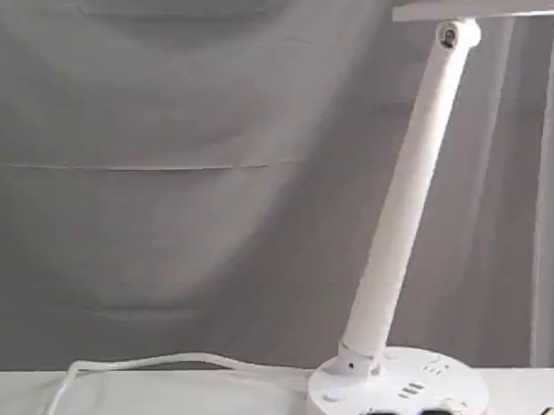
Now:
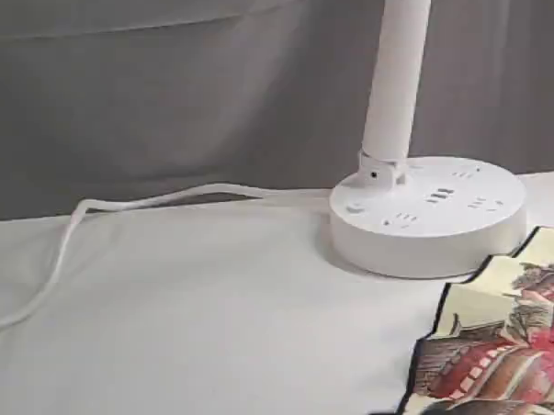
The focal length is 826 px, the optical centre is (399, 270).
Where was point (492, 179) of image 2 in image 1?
[459, 378]
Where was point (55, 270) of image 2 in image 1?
out of view
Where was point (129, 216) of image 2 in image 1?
[112, 376]
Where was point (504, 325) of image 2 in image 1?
out of view
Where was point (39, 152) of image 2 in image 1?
[16, 276]
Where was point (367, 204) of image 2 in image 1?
[343, 394]
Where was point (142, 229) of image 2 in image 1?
[126, 393]
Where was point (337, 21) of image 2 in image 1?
[322, 183]
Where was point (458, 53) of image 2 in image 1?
[432, 224]
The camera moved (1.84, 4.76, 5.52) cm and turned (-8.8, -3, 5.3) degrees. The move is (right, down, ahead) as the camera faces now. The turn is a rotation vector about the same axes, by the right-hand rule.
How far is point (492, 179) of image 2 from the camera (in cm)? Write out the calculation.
Match in image 1: (459, 378)
Lens distortion: small
Without the rotation = (459, 378) rotated by (8.8, 3, -5.3) degrees = (506, 243)
Shift in y = 243 - 179 = 64 px
Pixels from centre = 243 - 270 = -27 px
Depth = (focal length * move down - pixels from centre * move ahead) / shift = (826 * 4.76 - (-27) * 5.52) / 64 = (3931.76 - (-149.04)) / 64 = 4080.8 / 64 = 63.8 cm
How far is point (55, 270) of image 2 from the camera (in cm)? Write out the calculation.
Match in image 1: out of view, so can't triangulate
Depth ~ 60.2 cm
